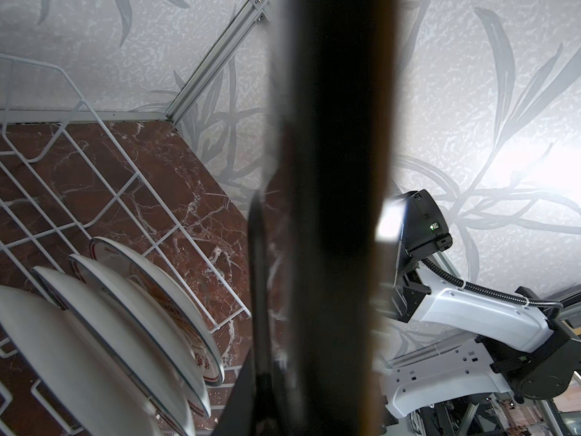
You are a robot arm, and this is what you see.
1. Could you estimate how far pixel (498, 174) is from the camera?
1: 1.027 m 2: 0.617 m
2
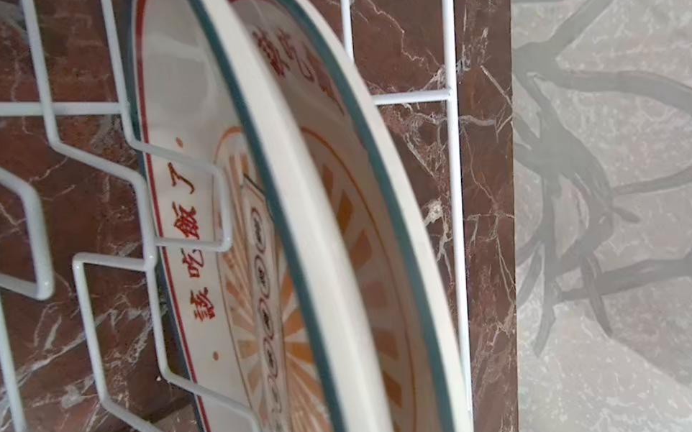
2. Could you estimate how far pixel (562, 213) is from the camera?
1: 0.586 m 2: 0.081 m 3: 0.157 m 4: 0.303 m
1
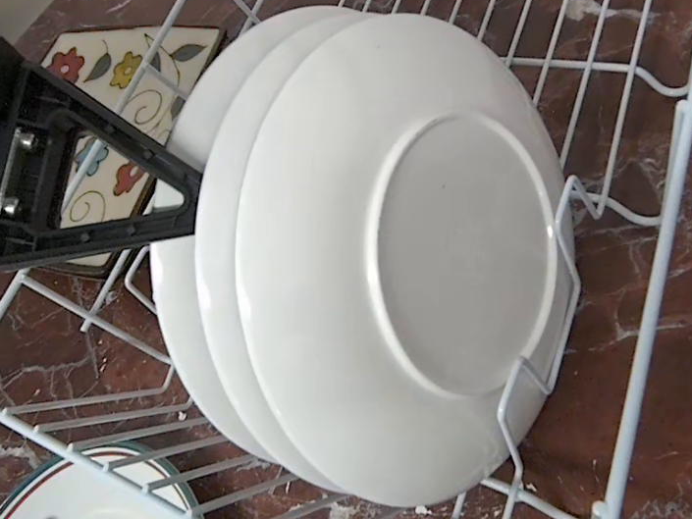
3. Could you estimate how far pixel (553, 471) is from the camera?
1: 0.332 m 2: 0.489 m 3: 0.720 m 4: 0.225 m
1
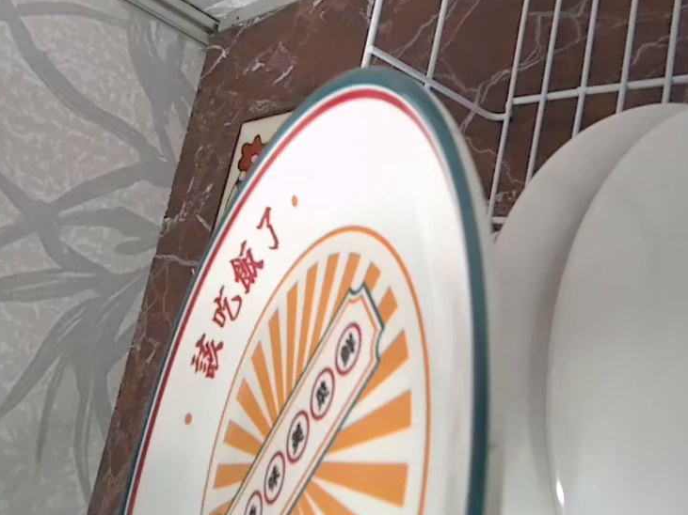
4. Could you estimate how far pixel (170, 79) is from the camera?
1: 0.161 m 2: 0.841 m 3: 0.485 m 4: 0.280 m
2
